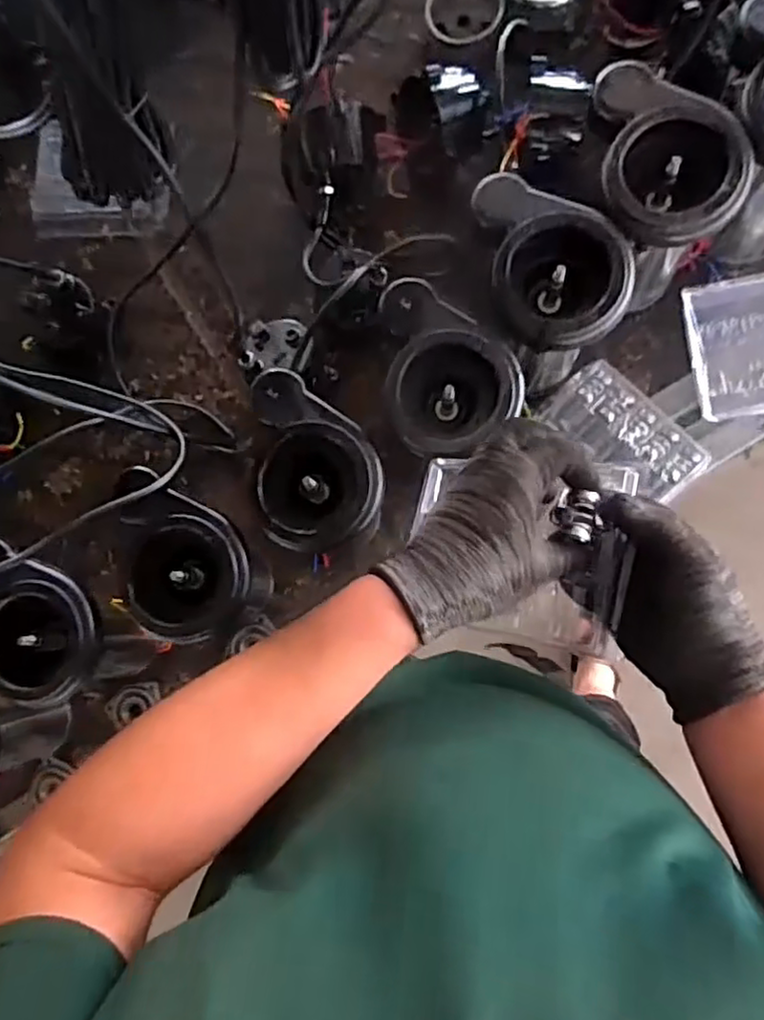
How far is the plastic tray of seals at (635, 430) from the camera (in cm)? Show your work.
Edge pixels: (564, 382), (691, 482)
Physical span: about 17.3 cm
Apparent span = sqrt((691 - 564)^2 + (482 - 382)^2) = 162 px
Focal length: about 670 px
Depth = focal length * physical span / apparent span = 670 * 17.3 / 162 = 71.5 cm
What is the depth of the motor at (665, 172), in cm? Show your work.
Edge pixels: (614, 62), (664, 294)
Physical span: about 22.9 cm
Apparent span = sqrt((664 - 614)^2 + (294 - 62)^2) = 237 px
Depth = focal length * physical span / apparent span = 670 * 22.9 / 237 = 64.7 cm
